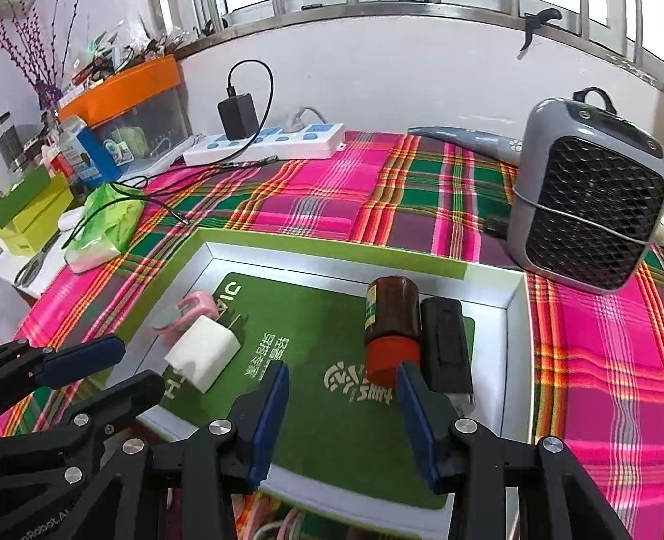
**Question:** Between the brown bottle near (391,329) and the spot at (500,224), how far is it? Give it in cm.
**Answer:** 15.9 cm

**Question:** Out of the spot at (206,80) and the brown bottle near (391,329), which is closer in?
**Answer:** the brown bottle near (391,329)

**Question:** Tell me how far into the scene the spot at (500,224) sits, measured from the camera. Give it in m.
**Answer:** 0.230 m

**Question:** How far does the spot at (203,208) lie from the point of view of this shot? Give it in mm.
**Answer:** 322 mm

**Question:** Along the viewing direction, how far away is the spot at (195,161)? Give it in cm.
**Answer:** 42.3 cm

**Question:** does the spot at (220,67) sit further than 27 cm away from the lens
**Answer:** yes

